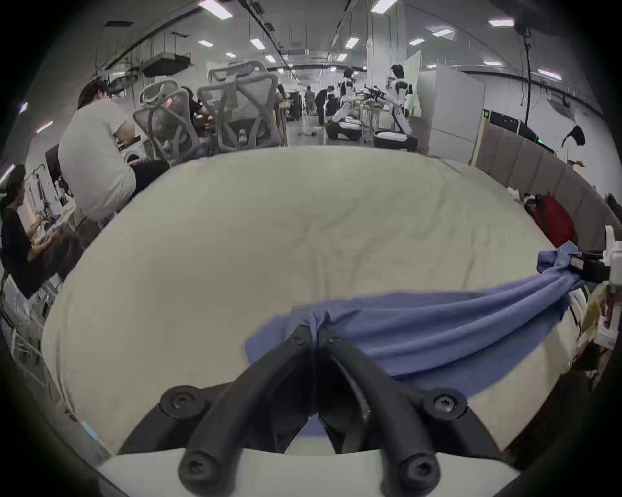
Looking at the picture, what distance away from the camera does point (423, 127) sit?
240.2cm

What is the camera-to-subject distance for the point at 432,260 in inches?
10.73

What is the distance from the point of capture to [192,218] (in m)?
0.384

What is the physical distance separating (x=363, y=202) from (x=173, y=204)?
0.553 metres

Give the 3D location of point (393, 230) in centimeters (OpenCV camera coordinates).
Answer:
(15.9, -3.6, 33.3)

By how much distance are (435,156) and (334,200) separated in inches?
129.00

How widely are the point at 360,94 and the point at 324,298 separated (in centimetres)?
372.2

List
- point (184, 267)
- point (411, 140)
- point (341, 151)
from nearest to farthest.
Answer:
point (184, 267) → point (341, 151) → point (411, 140)

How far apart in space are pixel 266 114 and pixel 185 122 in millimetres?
694

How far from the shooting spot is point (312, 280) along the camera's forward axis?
0.252 metres

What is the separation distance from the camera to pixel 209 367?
0.521ft

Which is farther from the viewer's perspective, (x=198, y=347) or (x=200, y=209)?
(x=200, y=209)

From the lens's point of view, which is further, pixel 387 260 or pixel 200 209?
pixel 200 209

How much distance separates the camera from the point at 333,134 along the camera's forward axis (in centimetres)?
310.9

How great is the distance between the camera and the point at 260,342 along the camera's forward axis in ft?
0.584

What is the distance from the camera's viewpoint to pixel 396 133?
93.20 inches

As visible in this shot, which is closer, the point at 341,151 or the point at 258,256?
the point at 258,256

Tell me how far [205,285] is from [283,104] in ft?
5.001

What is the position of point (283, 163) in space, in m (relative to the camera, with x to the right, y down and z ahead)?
(-0.103, -0.318, 0.636)

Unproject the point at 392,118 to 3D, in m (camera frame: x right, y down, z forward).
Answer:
(1.481, -2.381, 2.606)

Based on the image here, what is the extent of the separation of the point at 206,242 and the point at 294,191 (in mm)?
251

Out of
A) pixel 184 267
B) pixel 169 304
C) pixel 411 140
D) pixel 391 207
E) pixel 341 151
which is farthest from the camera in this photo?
pixel 411 140

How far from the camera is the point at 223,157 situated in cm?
81.0
